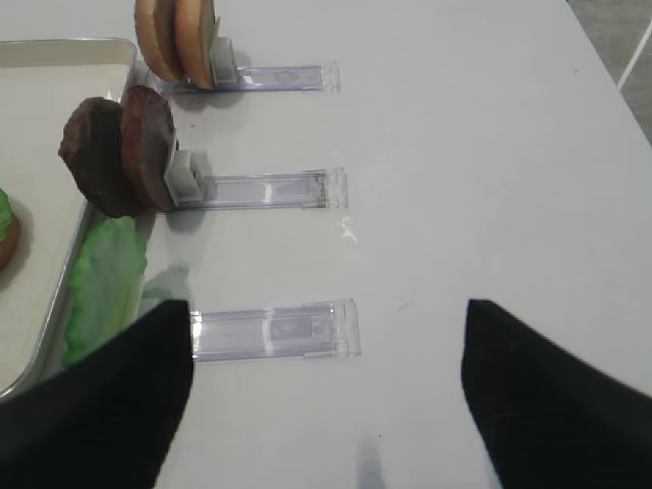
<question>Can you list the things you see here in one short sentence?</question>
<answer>There are two tan buns, two brown patties, green lettuce-like pieces, clear plastic strips and part of a metal-rimmed tray on a white table, with dark gripper fingers in front.</answer>
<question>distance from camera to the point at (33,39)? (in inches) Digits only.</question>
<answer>18.1</answer>
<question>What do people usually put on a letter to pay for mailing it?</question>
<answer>A postage stamp</answer>
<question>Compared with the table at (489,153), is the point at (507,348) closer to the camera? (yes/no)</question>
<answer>yes</answer>
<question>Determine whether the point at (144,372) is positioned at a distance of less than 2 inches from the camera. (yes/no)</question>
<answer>no</answer>
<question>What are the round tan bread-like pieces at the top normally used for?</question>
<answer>Buns like these normally hold the filling of a burger or sandwich.</answer>
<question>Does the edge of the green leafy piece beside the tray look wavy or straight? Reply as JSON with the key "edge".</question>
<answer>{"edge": "wavy"}</answer>
